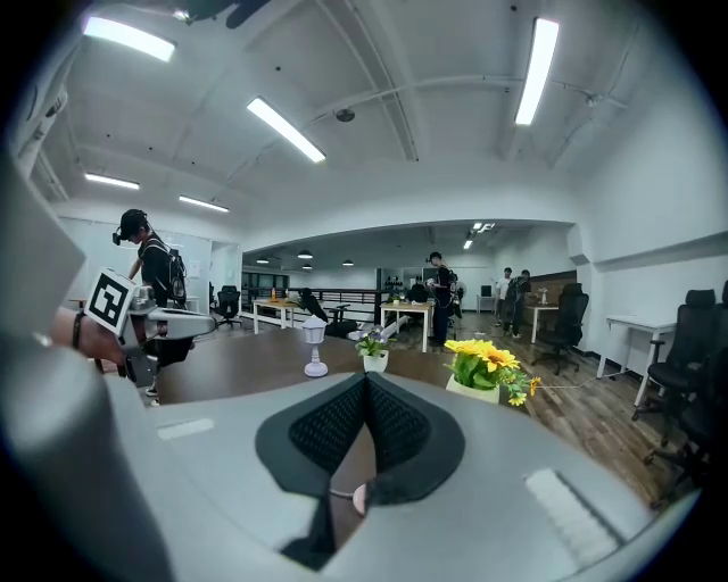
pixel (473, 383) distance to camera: 0.29m.
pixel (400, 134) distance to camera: 2.07m.
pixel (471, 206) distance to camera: 2.25m.
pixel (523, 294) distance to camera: 2.75m.
